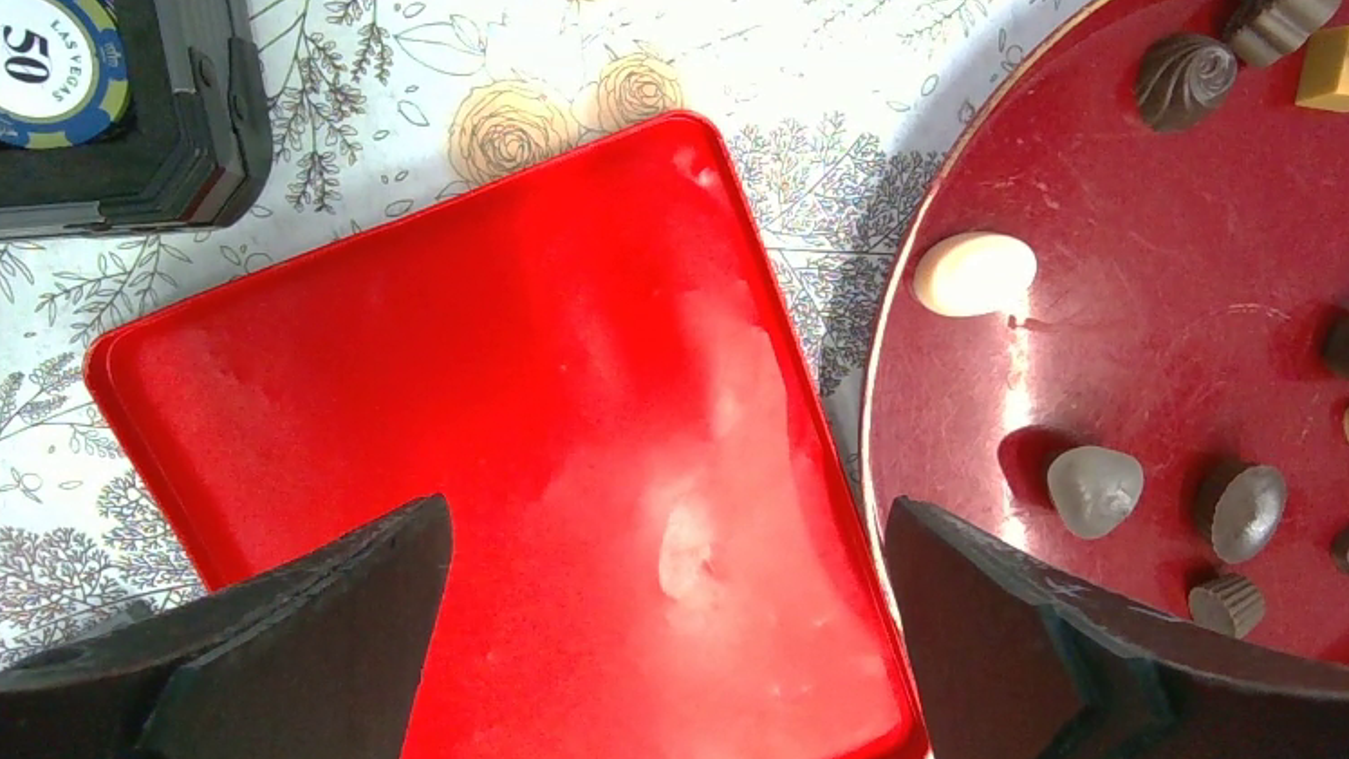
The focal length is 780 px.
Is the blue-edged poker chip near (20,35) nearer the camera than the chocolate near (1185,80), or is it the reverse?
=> The blue-edged poker chip.
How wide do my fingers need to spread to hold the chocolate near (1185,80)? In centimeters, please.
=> 2.6 centimeters.
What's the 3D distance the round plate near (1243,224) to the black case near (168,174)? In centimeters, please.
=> 32.9 centimeters.
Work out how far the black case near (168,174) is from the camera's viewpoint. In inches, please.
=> 7.0 inches.
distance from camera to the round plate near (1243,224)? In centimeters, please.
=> 26.9 centimeters.
